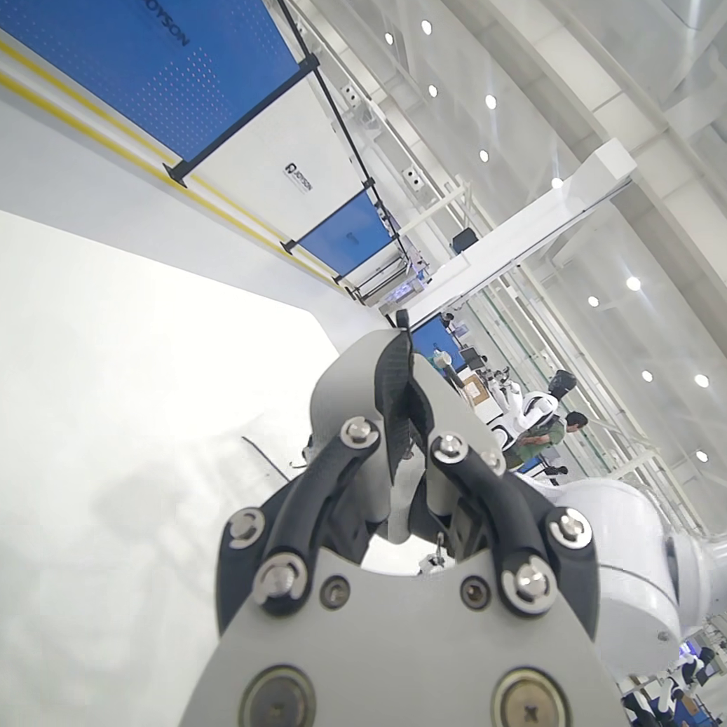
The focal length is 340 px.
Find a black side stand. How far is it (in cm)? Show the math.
Location: (310, 64)
Endpoints: (171, 177), (318, 64)
Size in the image = sqrt((318 - 171)^2 + (177 - 64)^2) = 185 px
Actual size ≈ 117.5 cm
Distance from the camera = focal length * actual size / size in the image = 340 * 117.5 / 185 = 215.9 cm
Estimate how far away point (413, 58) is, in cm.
480.5
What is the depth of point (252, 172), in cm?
244.0
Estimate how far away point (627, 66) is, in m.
2.971
